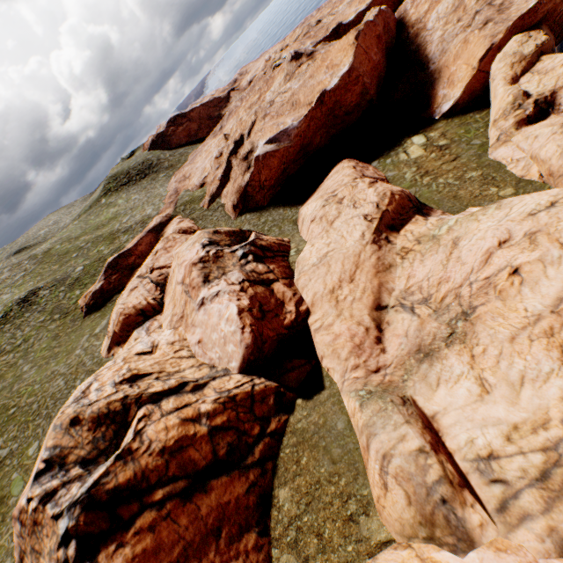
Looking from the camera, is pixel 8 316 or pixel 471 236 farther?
pixel 8 316

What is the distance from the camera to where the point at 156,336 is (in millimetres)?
24125

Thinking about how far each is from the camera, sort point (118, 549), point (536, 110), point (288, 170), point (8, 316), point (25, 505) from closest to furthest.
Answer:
point (118, 549), point (25, 505), point (536, 110), point (288, 170), point (8, 316)

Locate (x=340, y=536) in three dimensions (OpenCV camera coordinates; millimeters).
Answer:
(2628, 11273, 12461)

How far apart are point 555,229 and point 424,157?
66.4 feet

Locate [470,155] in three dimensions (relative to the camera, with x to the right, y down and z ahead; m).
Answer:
(17.69, -11.83, 26.39)

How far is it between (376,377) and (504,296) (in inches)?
297

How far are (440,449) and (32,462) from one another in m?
28.2

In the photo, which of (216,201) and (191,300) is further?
(216,201)

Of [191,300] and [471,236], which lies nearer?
[471,236]

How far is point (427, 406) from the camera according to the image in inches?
542

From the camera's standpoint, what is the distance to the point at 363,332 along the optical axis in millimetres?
17562

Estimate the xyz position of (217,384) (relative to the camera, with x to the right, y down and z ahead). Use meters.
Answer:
(-3.99, 6.46, 17.59)

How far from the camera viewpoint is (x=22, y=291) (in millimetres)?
42812

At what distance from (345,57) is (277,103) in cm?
1101

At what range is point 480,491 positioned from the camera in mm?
10641

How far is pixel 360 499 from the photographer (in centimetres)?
1300

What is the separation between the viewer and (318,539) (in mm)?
12672

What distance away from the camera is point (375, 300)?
18.3 metres

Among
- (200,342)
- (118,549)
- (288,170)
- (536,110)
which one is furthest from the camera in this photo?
(288,170)

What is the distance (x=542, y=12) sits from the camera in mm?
26984

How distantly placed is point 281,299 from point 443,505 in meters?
14.0

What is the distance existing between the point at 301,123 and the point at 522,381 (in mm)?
32481
